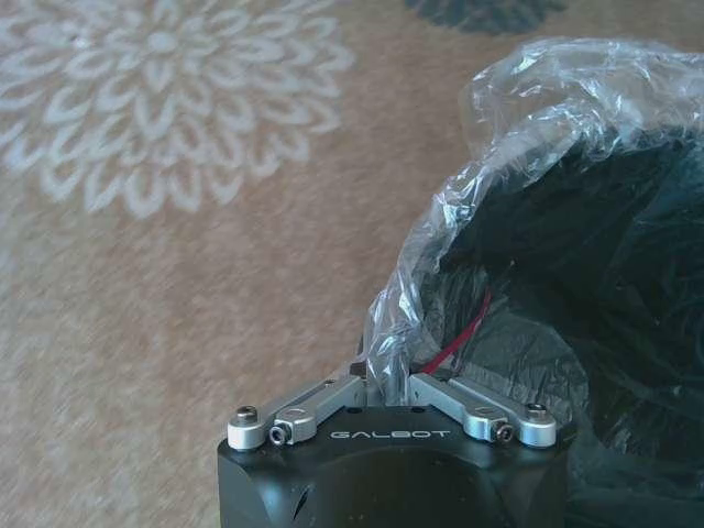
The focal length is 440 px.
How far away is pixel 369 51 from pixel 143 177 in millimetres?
316

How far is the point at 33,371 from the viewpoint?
391mm

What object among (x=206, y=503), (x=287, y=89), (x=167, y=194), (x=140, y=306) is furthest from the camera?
(x=287, y=89)

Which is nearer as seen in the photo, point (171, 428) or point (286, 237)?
point (171, 428)

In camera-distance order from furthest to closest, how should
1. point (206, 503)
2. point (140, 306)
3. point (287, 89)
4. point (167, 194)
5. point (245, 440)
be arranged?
point (287, 89) → point (167, 194) → point (140, 306) → point (206, 503) → point (245, 440)

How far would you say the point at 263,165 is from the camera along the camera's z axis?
1.587 feet

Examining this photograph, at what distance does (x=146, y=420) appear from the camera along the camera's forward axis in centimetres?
39.7

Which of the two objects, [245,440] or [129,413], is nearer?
[245,440]

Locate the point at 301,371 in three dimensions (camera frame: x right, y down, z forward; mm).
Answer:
(-51, 101, 432)

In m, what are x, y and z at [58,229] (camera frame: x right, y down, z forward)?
(-0.293, -0.040, 0.428)

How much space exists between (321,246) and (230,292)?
0.107 m

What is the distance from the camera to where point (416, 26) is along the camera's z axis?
1.876ft

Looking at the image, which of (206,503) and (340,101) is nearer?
(206,503)

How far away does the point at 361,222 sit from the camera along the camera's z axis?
1.589 ft

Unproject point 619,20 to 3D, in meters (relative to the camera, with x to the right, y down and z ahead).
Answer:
(0.397, -0.371, 0.637)

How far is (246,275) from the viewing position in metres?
0.448

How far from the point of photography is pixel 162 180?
460 mm

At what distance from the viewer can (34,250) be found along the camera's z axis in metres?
0.419

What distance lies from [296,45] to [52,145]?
29.8cm

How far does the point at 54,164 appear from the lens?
1.459 ft

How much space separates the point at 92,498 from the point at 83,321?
0.516 ft

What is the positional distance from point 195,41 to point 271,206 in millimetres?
229

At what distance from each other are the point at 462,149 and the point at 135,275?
39.8cm
